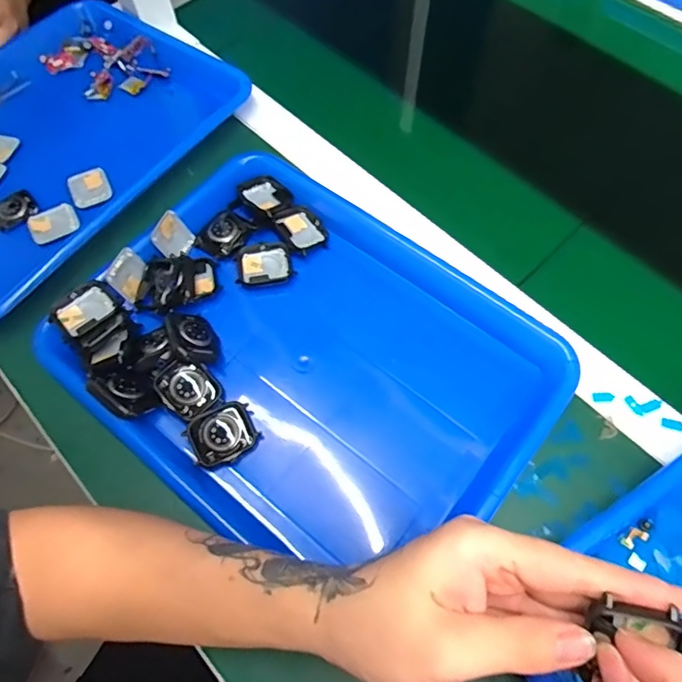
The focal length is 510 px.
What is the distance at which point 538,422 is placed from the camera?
1.118 ft

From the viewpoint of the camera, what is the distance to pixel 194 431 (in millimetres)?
353

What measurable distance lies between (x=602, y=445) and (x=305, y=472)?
209 mm

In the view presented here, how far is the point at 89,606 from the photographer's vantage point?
0.275m

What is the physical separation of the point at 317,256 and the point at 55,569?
0.910 feet

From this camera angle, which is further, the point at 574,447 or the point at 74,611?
the point at 574,447

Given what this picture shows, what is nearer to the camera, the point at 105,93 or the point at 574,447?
the point at 574,447

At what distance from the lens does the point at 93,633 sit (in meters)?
0.283

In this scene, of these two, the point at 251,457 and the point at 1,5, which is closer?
the point at 251,457

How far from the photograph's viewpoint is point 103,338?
0.374 metres

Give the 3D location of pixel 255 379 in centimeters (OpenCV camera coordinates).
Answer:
(-6.3, 2.8, 37.9)

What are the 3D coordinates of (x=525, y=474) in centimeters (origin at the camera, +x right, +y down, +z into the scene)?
(12.7, 9.2, 35.2)

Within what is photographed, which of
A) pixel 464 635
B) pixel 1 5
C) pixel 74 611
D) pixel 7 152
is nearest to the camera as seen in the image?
pixel 464 635

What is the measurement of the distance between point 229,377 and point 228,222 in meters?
0.137

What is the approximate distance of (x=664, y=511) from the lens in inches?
13.12

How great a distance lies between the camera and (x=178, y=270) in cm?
39.7

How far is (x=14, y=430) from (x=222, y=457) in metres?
1.000

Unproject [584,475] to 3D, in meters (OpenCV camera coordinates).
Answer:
(0.167, 0.092, 0.350)

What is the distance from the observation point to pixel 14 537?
0.939ft

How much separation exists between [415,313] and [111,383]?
0.232 m

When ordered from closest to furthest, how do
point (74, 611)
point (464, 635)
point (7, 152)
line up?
point (464, 635) → point (74, 611) → point (7, 152)

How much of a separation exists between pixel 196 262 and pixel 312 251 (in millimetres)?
94

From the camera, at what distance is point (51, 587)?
10.75 inches
